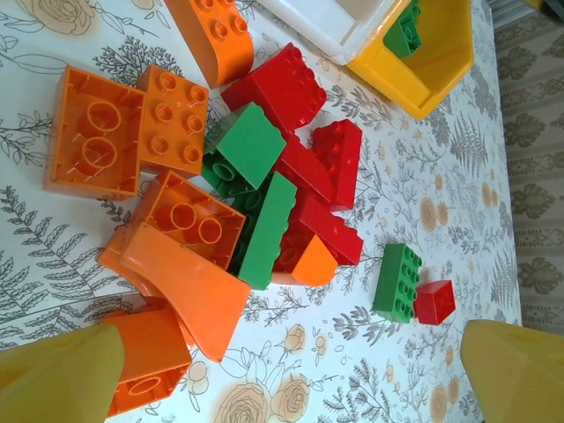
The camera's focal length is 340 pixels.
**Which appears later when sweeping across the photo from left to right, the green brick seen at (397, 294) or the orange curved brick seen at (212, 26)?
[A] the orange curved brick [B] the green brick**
B

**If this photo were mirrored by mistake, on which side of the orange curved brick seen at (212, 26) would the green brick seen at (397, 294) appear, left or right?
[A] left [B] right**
A

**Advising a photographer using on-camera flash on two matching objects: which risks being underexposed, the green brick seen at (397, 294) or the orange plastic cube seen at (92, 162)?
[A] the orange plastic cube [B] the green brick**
B

